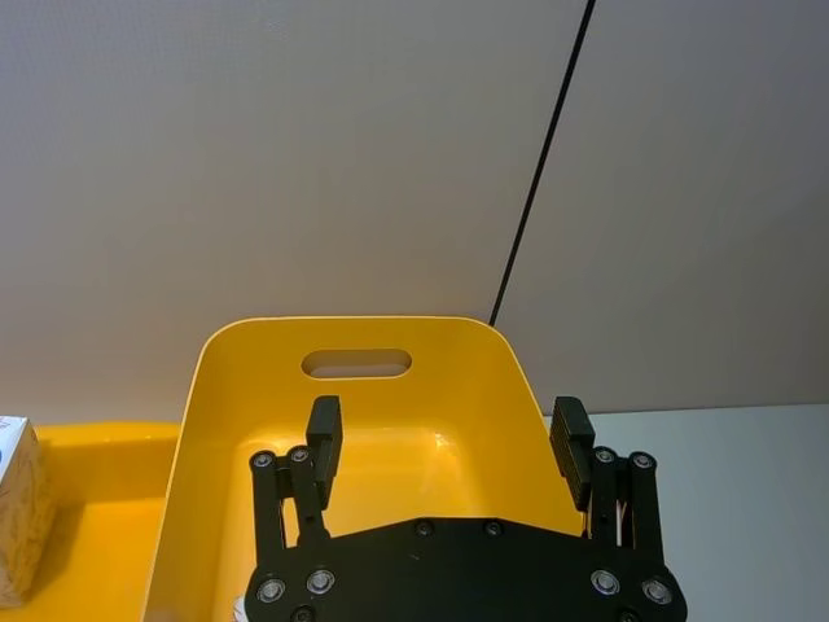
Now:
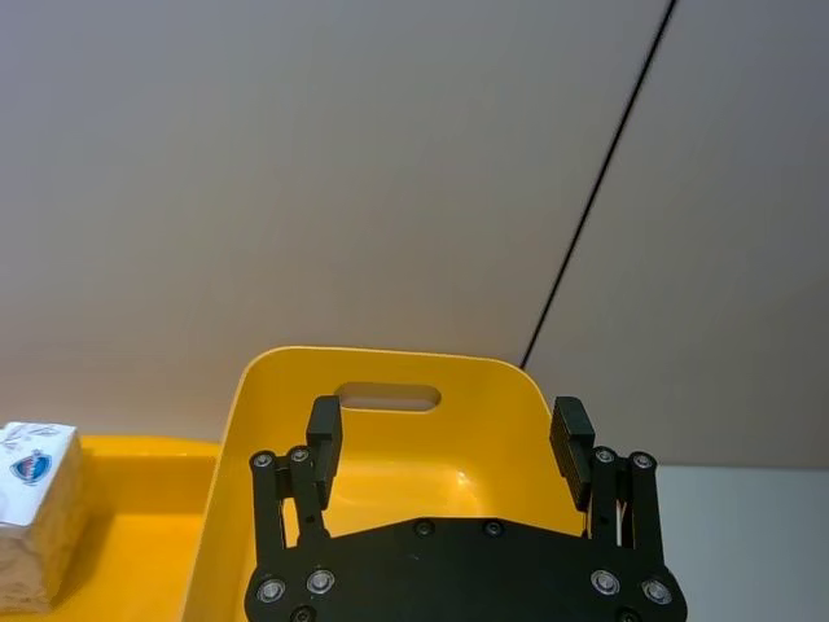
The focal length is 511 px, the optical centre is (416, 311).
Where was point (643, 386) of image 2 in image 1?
[616, 334]
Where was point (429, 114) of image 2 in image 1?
[367, 59]
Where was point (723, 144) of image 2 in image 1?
[682, 73]
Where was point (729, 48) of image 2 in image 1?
out of view
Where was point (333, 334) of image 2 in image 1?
[293, 304]
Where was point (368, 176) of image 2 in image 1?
[310, 132]
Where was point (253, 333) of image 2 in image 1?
[209, 308]
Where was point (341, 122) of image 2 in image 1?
[273, 73]
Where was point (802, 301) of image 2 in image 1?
[770, 236]
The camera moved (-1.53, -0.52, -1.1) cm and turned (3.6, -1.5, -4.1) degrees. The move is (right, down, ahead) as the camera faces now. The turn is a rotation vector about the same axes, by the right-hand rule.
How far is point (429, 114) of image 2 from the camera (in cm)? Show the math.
In image 1: (367, 59)
Lens distortion: small
Corrected for the turn = (367, 59) rotated by (-3.6, 1.5, 4.1) degrees = (398, 96)
Parallax in x = 398 - 429 = -31 px
Pixels from centre = 398 - 416 = -18 px
Depth = (focal length * move right - pixels from centre * move ahead) / parallax = (511 * (-1.53) - (-18) * (-1.1)) / (-31) = (-781.83 - 19.8) / (-31) = -801.63 / (-31) = 25.9 cm
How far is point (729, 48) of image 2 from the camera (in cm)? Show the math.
In image 1: out of view, so can't triangulate
Depth by eye ≈ 24.8 cm
